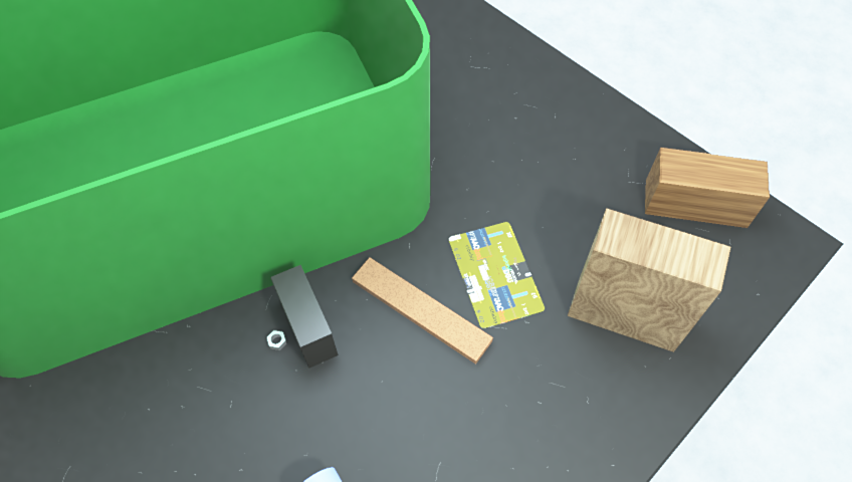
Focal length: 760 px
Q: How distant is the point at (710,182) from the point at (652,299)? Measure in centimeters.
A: 13.1
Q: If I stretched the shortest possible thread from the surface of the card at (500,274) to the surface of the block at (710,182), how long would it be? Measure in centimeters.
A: 11.3
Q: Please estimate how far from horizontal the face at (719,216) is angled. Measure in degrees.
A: 90
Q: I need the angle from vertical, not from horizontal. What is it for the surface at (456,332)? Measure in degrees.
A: 90
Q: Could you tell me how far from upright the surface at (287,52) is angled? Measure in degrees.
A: 90
